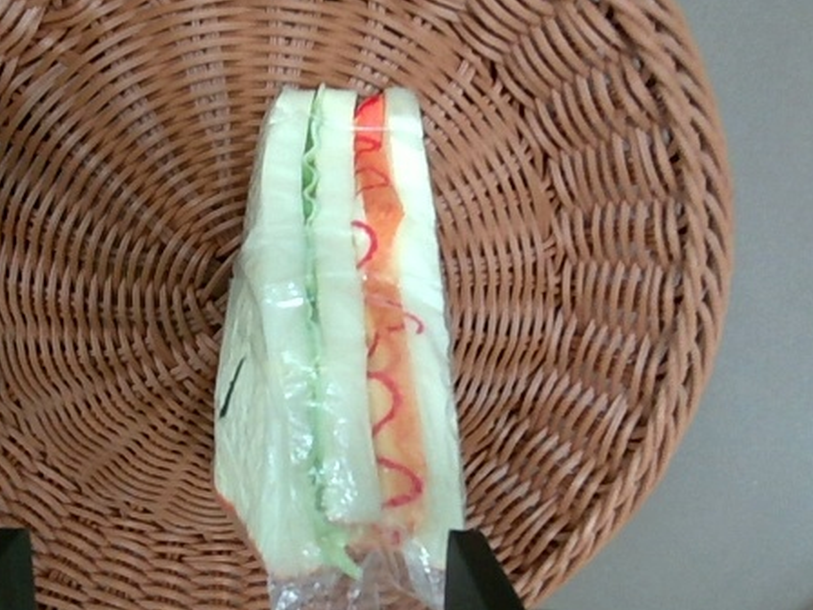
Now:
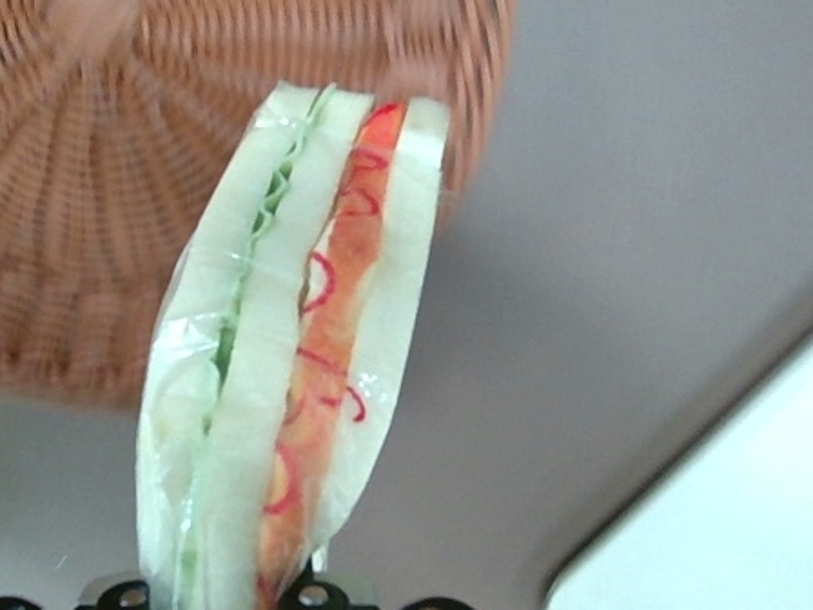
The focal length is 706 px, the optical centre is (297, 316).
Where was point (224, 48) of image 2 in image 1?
hidden
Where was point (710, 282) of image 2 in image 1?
[776, 564]
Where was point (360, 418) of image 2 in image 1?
moved
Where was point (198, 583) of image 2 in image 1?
moved
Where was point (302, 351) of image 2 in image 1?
moved
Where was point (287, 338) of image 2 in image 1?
moved
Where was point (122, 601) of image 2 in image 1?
on the gripper
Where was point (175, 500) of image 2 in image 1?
moved
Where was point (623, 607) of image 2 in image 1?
out of view
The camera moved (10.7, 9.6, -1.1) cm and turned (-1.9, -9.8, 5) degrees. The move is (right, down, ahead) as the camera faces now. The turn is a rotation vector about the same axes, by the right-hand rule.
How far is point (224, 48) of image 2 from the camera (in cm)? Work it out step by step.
Match in image 1: hidden, so can't triangulate
Estimated depth ≈ 26.5 cm
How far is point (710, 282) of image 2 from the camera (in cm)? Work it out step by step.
Match in image 1: (776, 564)
Lens distortion: small
Without the rotation = (776, 564) rotated by (1.9, 9.8, -5) degrees = (994, 519)
Shift in x = 994 - 710 = 284 px
Pixels from centre = 994 - 297 = 697 px
Depth = (focal length * move right - pixels from centre * move ahead) / shift = (706 * 10.7 - 697 * (-1.1)) / 284 = (7554.2 - (-766.7)) / 284 = 8320.9 / 284 = 29.3 cm
